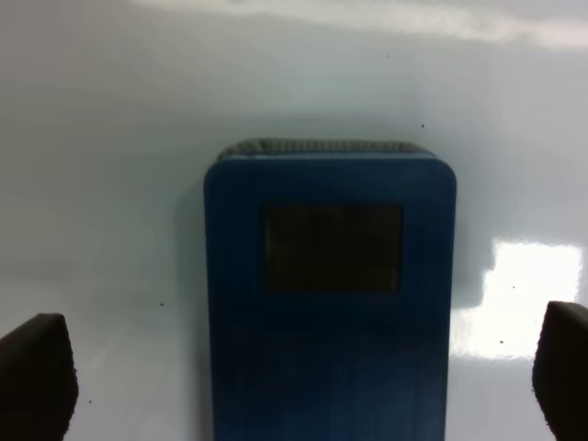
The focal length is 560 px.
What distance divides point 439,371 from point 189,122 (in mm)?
84

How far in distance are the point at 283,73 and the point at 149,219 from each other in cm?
5.1

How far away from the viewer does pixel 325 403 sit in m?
0.124

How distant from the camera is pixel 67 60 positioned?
138mm

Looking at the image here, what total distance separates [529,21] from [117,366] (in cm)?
13.7

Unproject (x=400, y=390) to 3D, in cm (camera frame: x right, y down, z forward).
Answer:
(2.3, 3.7, 12.4)

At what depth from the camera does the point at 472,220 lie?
145 mm

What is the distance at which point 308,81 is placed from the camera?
0.139 meters

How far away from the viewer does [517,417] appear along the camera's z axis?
154 millimetres

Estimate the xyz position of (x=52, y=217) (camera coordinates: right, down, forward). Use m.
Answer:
(-0.062, -0.001, 0.144)

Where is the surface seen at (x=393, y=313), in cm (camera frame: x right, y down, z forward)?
(2.1, 2.0, 12.0)

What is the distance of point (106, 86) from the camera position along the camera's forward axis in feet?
0.457

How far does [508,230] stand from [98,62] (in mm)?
111

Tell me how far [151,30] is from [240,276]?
0.214ft

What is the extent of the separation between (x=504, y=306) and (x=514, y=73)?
6.0 centimetres

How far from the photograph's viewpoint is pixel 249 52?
0.453ft

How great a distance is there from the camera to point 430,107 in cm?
14.0

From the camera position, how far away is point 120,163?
0.468 feet
